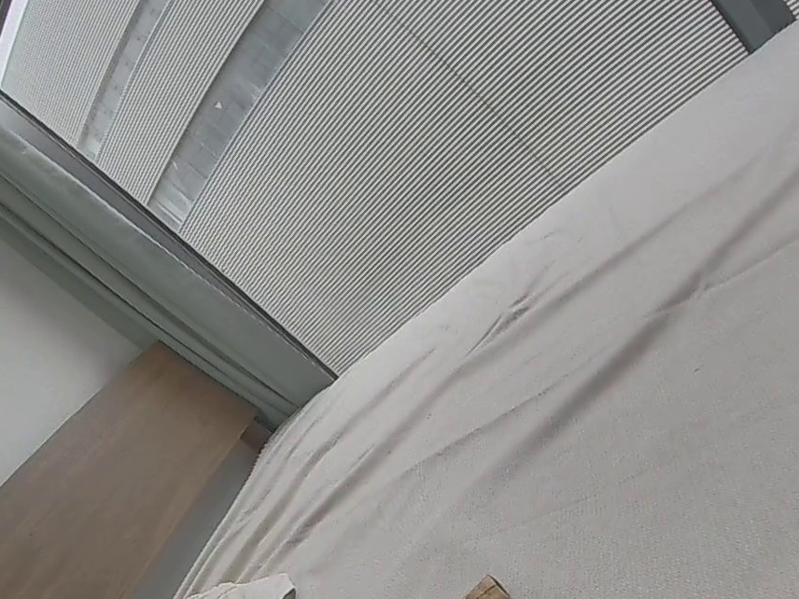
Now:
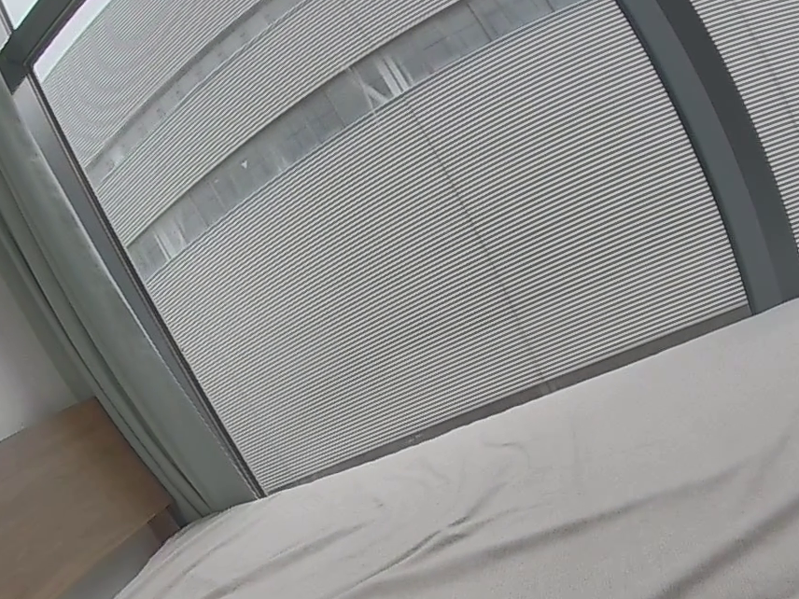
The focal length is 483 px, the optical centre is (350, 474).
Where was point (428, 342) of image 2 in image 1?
[448, 177]
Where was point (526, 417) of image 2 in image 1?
[561, 208]
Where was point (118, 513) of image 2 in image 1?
[213, 433]
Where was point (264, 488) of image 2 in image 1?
[338, 369]
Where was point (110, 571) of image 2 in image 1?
[221, 489]
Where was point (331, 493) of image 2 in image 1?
[400, 342]
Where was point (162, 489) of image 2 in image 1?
[246, 402]
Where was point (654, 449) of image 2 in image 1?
[680, 177]
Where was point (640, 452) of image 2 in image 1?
[668, 184]
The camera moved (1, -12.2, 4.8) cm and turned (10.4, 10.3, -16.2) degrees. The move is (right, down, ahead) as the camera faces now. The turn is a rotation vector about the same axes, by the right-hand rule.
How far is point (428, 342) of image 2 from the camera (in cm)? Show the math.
Same point in image 1: (448, 177)
Lens distortion: too large to triangulate
Depth ≈ 106.6 cm
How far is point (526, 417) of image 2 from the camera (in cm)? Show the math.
Same point in image 1: (561, 208)
Lens distortion: too large to triangulate
Depth ≈ 84.3 cm
